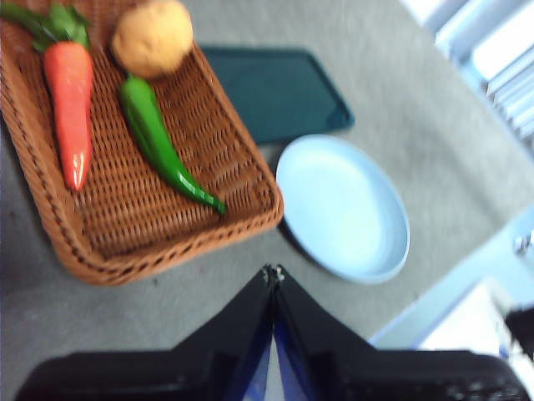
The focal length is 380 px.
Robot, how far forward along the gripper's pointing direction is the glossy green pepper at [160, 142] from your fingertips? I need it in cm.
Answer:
approximately 23.7 cm
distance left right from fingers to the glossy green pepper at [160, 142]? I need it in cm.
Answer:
left by 10.5 cm
